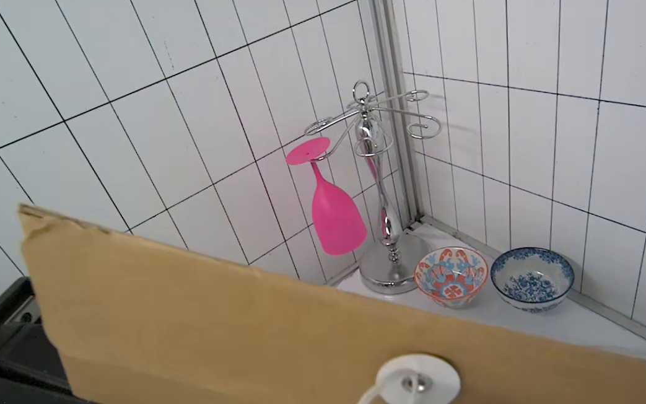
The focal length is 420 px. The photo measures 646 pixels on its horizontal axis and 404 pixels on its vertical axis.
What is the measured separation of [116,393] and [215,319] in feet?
0.23

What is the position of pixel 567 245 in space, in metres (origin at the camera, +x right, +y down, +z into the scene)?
(0.391, 0.065, 0.634)

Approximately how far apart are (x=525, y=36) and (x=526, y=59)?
0.095 feet

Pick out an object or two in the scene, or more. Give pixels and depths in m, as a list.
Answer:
- white disc [428,382]: 0.117 m

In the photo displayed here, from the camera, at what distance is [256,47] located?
0.69 m

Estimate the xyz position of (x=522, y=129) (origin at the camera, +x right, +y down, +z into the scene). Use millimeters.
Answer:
(306, -103, 619)

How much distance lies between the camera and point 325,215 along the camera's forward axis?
67.9cm

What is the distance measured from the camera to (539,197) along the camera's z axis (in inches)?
25.25

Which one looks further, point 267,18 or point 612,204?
point 267,18

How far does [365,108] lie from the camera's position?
666mm

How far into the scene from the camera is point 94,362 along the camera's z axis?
155 millimetres

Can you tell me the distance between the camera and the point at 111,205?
641mm

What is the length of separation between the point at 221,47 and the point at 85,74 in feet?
0.62

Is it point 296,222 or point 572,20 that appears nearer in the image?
point 572,20

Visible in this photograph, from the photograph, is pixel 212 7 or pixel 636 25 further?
pixel 212 7

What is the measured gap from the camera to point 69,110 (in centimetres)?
58.2

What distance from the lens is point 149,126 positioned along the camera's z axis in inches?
25.11

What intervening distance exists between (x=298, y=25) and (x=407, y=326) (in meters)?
0.68
